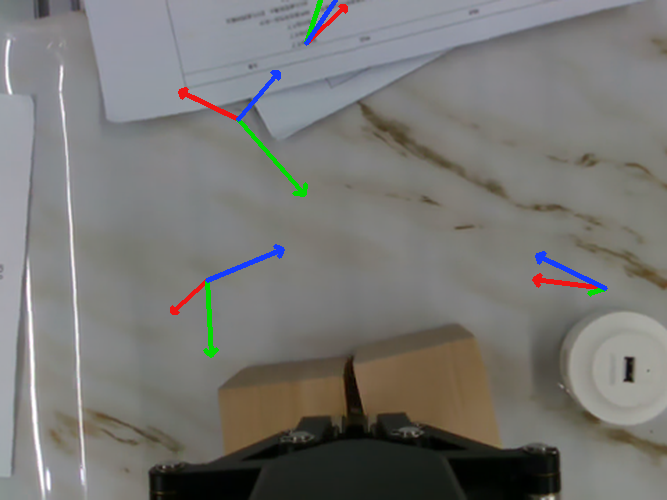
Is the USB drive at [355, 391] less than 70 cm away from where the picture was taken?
Yes
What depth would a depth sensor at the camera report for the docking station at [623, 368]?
About 32 cm
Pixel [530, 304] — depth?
About 34 cm
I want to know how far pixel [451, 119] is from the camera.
About 35 cm
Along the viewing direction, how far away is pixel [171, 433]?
About 35 cm
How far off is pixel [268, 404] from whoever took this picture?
About 29 cm
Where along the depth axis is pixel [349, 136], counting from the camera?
About 35 cm
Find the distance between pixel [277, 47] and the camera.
About 35 cm
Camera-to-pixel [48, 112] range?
About 36 cm
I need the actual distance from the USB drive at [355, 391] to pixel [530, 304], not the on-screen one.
About 12 cm
